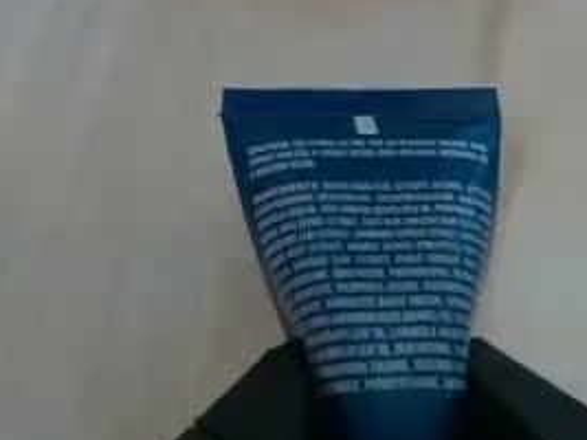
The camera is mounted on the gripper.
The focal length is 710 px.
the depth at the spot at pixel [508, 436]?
0.079 meters or so.

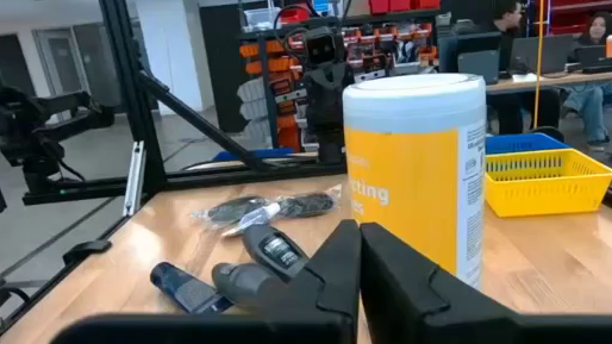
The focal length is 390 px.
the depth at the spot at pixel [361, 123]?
0.281 meters or so.

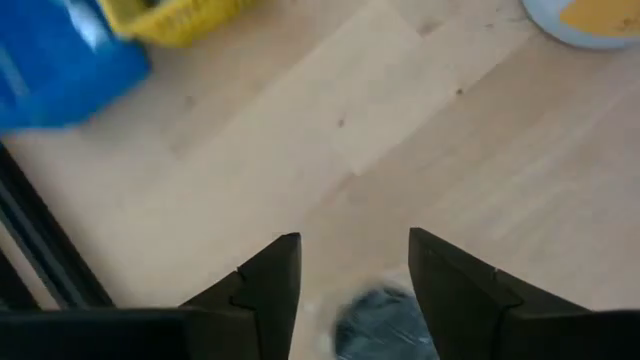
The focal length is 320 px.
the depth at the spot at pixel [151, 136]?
0.243 meters or so.

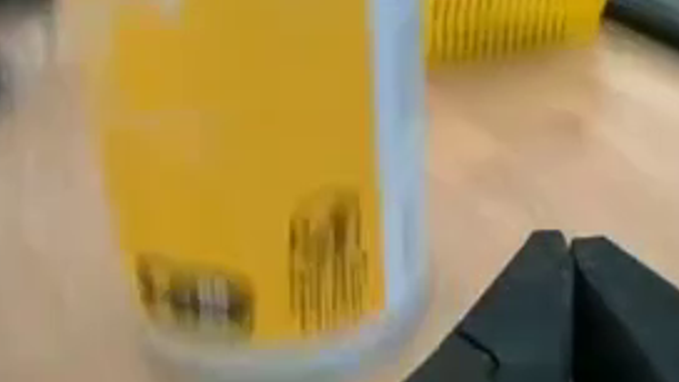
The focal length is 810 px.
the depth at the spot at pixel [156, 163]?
0.241 meters or so.

